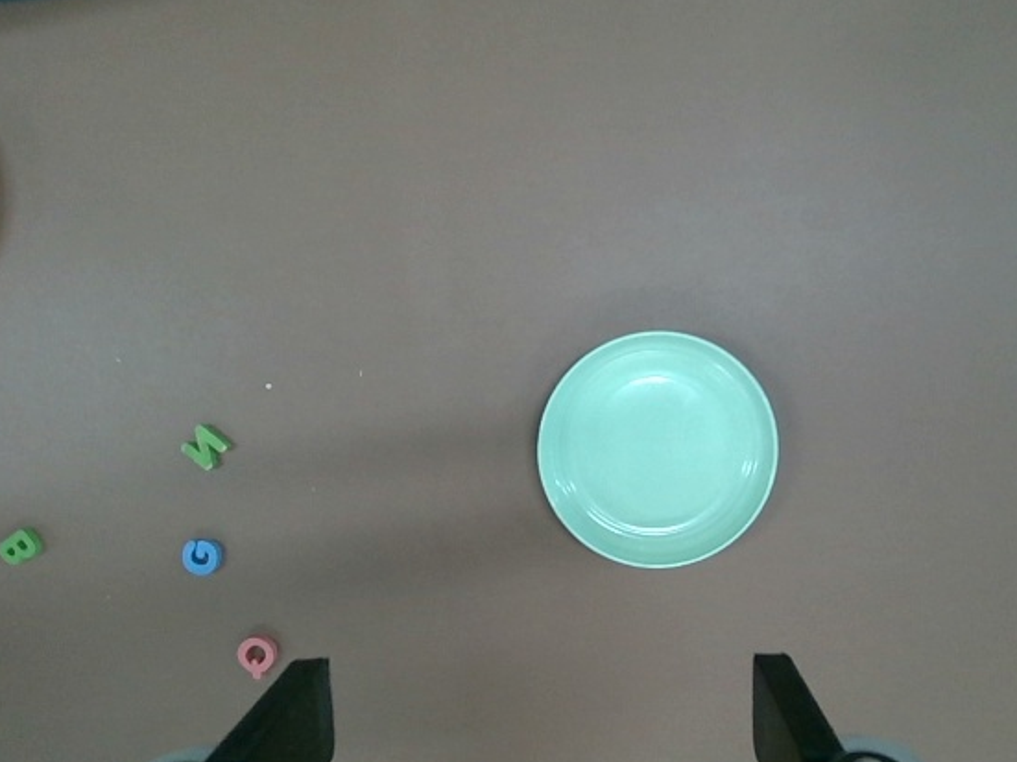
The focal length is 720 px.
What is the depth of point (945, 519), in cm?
61.6
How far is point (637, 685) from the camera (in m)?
0.636
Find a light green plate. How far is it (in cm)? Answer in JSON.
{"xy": [656, 447], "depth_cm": 60.9}
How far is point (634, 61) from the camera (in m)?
0.584
